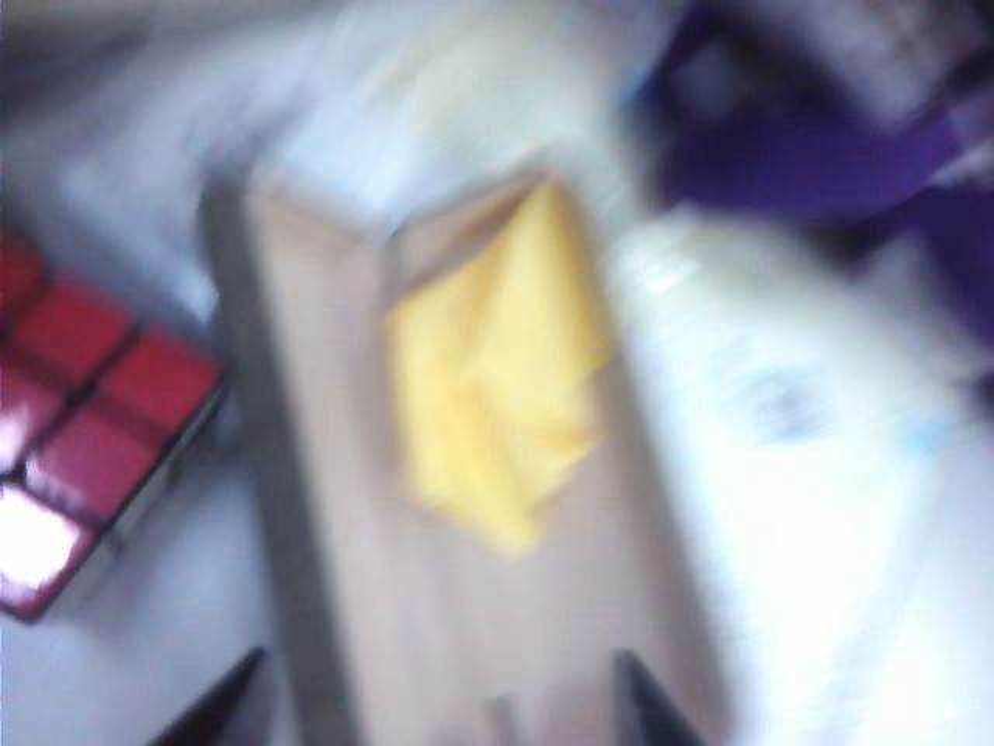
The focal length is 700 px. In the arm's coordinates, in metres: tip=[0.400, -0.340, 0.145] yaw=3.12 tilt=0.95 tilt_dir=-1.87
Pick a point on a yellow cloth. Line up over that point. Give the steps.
Yellow cloth: at (502, 435)
Spot straight below the gripper: (328, 658)
Offset right in the picture ~ 0.036 m
Offset up in the picture ~ 0.057 m
Picture right, in the arm's axes = (cos(yaw), sin(yaw)) = (cos(3.12), sin(3.12)) = (-1.000, 0.022)
Picture up, in the arm's axes = (-sin(yaw), cos(yaw)) = (-0.022, -1.000)
Move = offset right * picture right + offset up * picture up = 0.036 * (-1.000, 0.022) + 0.057 * (-0.022, -1.000) = (-0.037, -0.056) m
Goal = tip + move = (0.400, -0.340) + (-0.037, -0.056) = (0.363, -0.396) m
Distance to move = sqrt((-0.037)**2 + (-0.056)**2) = 0.067 m
Lined up to begin with (within 0.02 m)? 0.067 >= 0.02, so no
